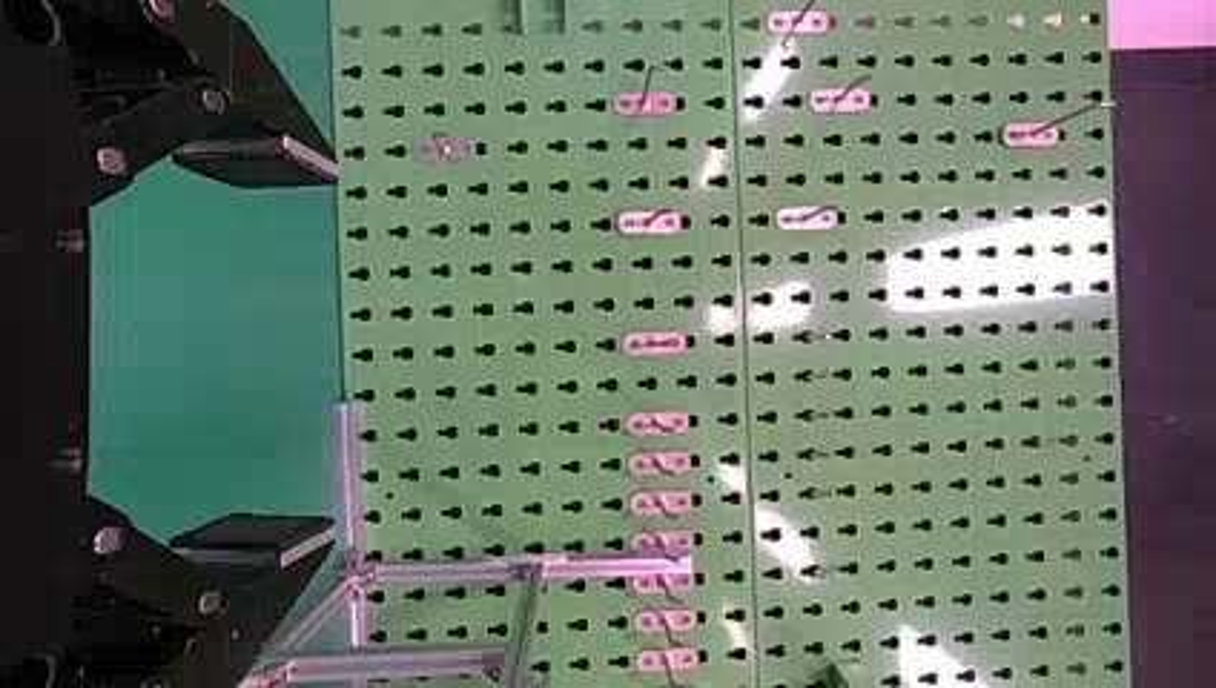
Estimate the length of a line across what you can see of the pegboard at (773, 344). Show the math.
Real span ≈ 98.4 cm
Edge pixels: (348, 344), (1114, 344)
Span in pixels = 1114 - 348 = 766 px
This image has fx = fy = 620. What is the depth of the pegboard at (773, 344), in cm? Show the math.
Distance = focal length * real span / span in pixels = 620 * 98.4 / 766 = 79.6 cm
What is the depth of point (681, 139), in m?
0.78
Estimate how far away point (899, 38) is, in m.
0.79
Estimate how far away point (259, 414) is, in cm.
55.7
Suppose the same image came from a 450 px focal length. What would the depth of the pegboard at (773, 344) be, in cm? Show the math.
Distance = focal length * real span / span in pixels = 450 * 98.4 / 766 = 57.8 cm
